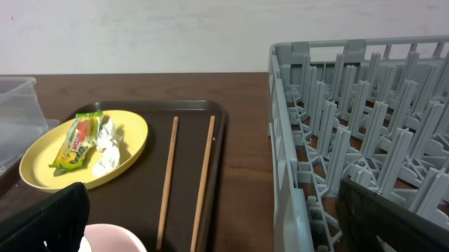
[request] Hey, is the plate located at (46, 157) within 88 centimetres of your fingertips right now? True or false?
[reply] true
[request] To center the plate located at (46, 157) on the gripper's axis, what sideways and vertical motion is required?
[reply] 25.0 centimetres left and 15.2 centimetres down
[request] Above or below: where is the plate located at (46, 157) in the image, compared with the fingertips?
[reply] above
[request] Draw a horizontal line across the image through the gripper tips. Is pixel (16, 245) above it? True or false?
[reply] false
